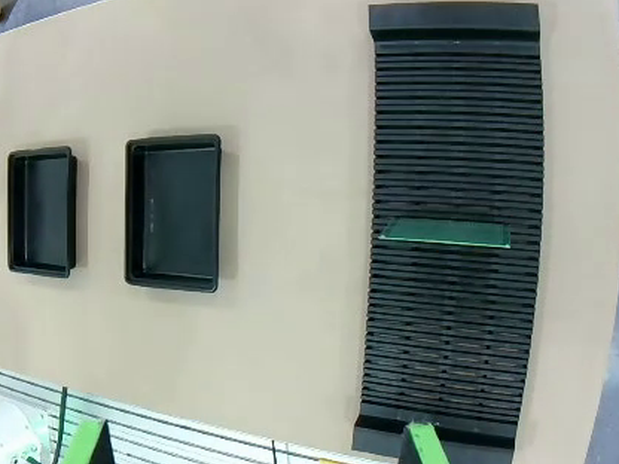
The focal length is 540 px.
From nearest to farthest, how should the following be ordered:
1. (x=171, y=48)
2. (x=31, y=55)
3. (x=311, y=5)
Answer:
(x=311, y=5), (x=171, y=48), (x=31, y=55)

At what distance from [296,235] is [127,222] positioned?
8.90 inches

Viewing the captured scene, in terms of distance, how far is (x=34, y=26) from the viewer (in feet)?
2.46

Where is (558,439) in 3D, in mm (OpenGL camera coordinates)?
(286, -223, -521)

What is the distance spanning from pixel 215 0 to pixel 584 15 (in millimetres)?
445

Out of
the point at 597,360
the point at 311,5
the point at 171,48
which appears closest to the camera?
the point at 597,360

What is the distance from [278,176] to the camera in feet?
2.04

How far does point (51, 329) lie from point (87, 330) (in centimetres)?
8.1

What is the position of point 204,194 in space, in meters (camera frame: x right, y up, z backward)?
(-0.130, 0.048, -0.655)

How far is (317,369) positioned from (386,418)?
0.10 metres

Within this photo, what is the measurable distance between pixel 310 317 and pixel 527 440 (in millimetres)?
292

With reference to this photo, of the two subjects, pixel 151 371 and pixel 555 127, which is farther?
pixel 151 371

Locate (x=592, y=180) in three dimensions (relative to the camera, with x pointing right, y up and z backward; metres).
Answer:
(0.298, 0.059, -0.505)

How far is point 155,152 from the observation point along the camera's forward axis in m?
0.67

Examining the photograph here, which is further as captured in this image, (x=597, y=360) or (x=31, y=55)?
(x=31, y=55)

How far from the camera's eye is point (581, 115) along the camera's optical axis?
0.51m

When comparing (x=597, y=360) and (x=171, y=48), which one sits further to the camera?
(x=171, y=48)

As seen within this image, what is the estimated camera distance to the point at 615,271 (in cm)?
50.0

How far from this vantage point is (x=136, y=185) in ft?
2.19

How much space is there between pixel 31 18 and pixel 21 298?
5.285 ft

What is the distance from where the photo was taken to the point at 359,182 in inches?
23.23

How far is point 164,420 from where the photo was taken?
2.810 ft

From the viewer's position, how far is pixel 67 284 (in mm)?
740
